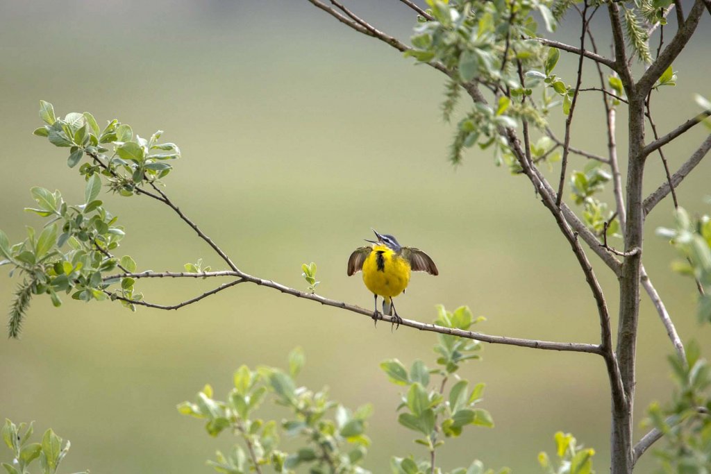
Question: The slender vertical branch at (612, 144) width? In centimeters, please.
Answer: 1 cm

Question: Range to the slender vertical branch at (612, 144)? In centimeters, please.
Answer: 110 cm

